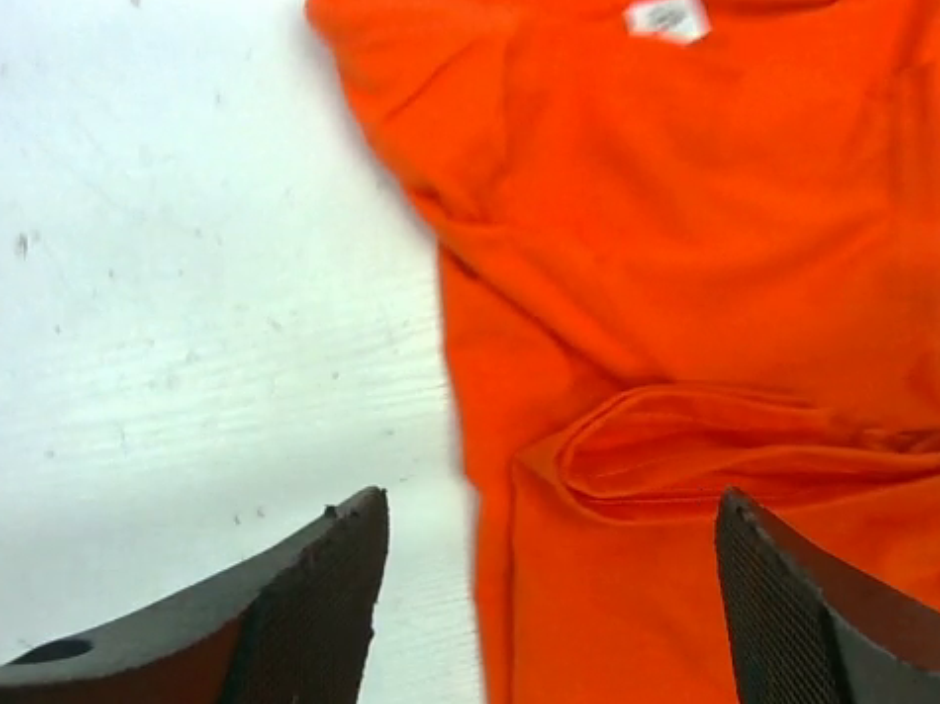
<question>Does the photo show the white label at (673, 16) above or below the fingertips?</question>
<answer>In the photo, the white label at (673, 16) is above the fingertips.</answer>
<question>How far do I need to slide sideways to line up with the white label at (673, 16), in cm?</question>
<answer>Looks like 4.3 centimetres to the right.</answer>
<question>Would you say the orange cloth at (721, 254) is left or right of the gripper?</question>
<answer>Looks like right.</answer>
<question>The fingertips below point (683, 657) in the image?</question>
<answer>No.</answer>
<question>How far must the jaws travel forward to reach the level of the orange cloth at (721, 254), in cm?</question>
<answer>Approximately 15.9 centimetres.</answer>
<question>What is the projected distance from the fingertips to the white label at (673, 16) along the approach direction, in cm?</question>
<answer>22.6 centimetres more.</answer>
